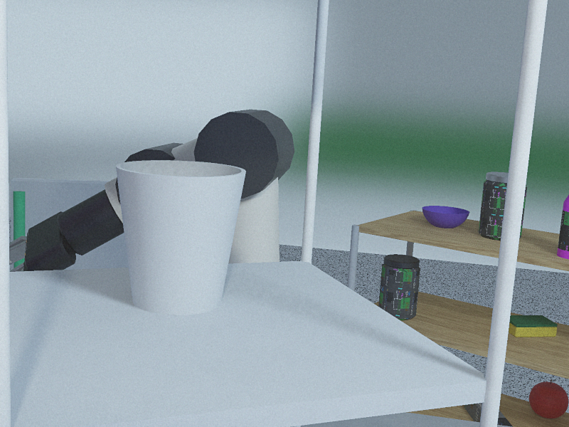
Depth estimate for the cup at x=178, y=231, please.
Depth: 48.0 cm.
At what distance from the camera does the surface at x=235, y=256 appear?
It's about 85.7 cm away.
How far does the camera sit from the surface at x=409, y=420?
Looks like 96.3 cm.
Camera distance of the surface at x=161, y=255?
I'd estimate 48.6 cm.
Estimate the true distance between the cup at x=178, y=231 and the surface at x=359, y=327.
About 13.7 cm apart.
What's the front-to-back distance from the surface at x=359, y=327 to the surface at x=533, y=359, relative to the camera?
My estimate is 92.9 cm.
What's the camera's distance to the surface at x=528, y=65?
Roughly 38.4 cm from the viewpoint.
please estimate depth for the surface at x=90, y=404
About 35.9 cm from the camera.
